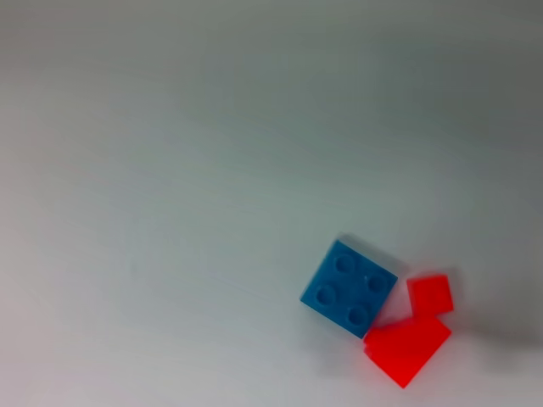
Please report the distance between the lens and the surface at (18, 386). [m]
Answer:
0.222m
camera to the surface at (423, 216) distance pls
[m]
Answer:
0.231m
distance the surface at (282, 13) and the surface at (255, 296)
[m]
Answer:
0.132m
Depth reading at the surface at (386, 202) (m)?
Answer:
0.232m
i need the depth for the surface at (282, 13)
[m]
Answer:
0.242m
Estimate the distance that separates the surface at (18, 386) and the surface at (423, 216). [m]
Answer:
0.191m
What is the distance between the camera and the surface at (255, 296) (m)?
Answer:
0.227m
